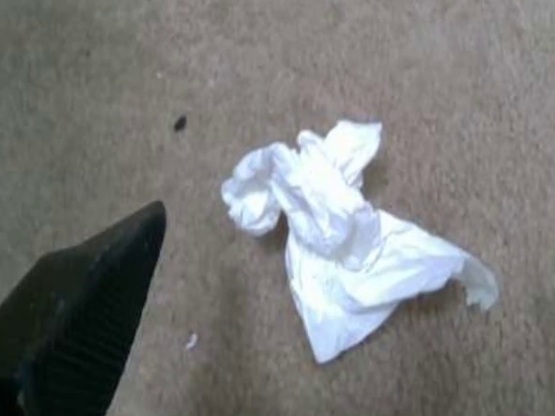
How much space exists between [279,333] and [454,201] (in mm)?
78

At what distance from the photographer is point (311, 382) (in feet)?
0.483

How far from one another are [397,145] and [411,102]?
18 millimetres

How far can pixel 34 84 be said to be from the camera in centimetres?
18.8

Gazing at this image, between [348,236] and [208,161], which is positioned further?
[208,161]

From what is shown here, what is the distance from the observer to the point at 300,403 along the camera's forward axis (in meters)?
0.145

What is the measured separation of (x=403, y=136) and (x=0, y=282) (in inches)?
5.92

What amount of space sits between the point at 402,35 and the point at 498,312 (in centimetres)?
10.1

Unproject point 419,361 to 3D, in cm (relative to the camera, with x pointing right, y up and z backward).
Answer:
(4.8, -3.9, -14.9)

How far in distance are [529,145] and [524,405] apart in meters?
0.082

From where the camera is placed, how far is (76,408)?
84mm

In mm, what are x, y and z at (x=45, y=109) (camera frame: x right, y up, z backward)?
(-89, 29, -184)

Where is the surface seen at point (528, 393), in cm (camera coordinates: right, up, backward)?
(8.4, -4.7, -14.5)

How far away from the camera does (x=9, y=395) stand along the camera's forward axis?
0.234 feet

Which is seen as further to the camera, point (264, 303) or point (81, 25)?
point (81, 25)

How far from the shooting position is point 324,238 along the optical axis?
0.144 metres

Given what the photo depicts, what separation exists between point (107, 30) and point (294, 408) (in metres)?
0.140

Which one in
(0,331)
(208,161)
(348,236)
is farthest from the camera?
(208,161)

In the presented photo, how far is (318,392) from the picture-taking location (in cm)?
14.6

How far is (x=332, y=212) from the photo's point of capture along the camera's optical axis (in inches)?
5.58

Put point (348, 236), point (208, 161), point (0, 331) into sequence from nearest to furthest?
point (0, 331) < point (348, 236) < point (208, 161)

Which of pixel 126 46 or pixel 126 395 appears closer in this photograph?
pixel 126 395

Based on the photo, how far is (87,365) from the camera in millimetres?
87
